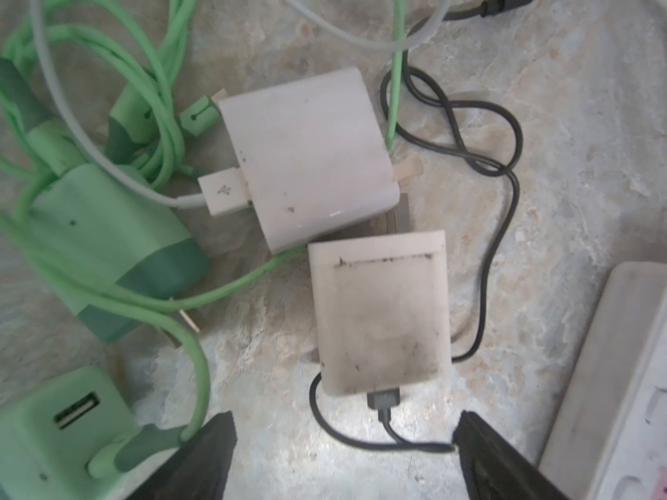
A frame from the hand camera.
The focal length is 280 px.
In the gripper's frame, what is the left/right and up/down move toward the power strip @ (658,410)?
Right by 14.5 cm / down by 2.8 cm.
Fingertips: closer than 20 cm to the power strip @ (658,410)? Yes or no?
Yes.
